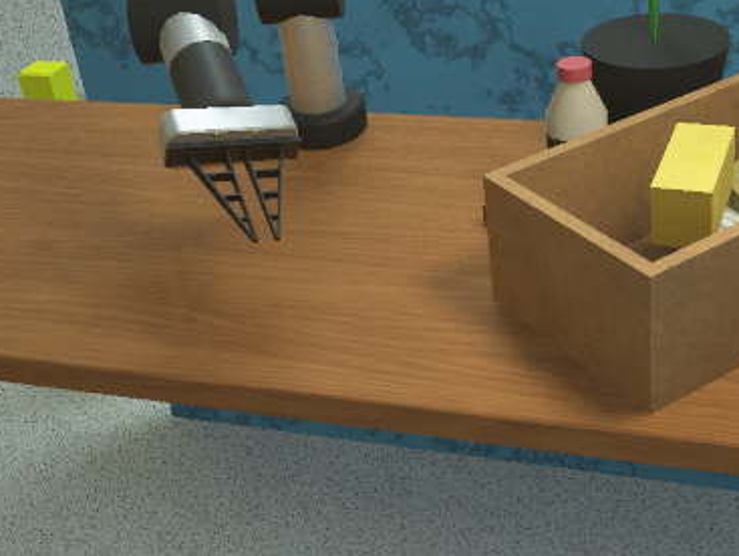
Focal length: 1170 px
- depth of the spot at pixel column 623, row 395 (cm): 87.0
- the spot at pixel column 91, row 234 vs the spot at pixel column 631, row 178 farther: spot at pixel column 91, row 234
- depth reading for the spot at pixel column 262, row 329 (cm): 100.7
